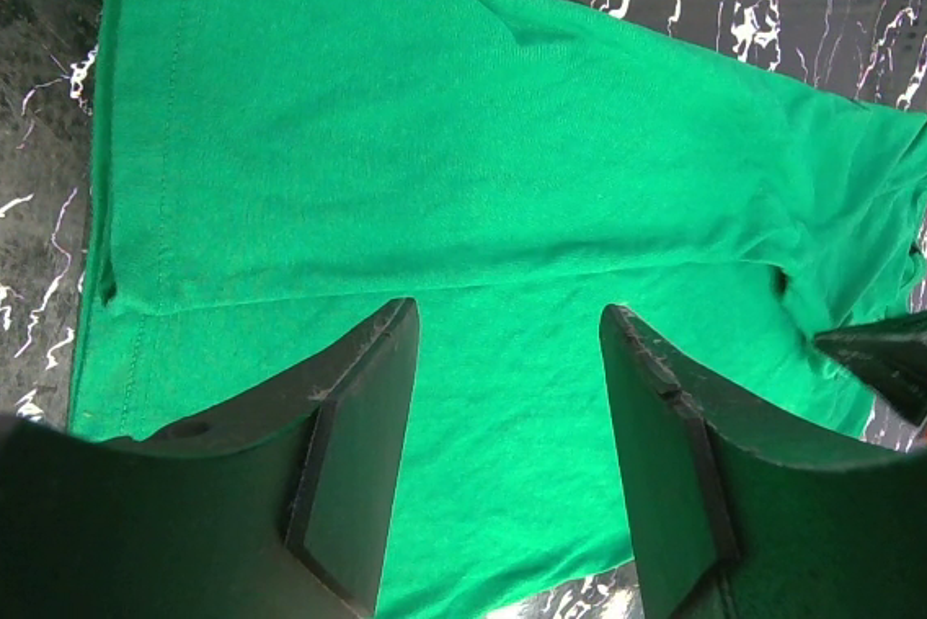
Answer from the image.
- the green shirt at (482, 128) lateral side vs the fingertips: left
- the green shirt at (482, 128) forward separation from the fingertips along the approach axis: 11.7 cm
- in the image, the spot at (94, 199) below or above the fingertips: above
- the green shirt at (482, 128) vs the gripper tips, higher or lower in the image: higher
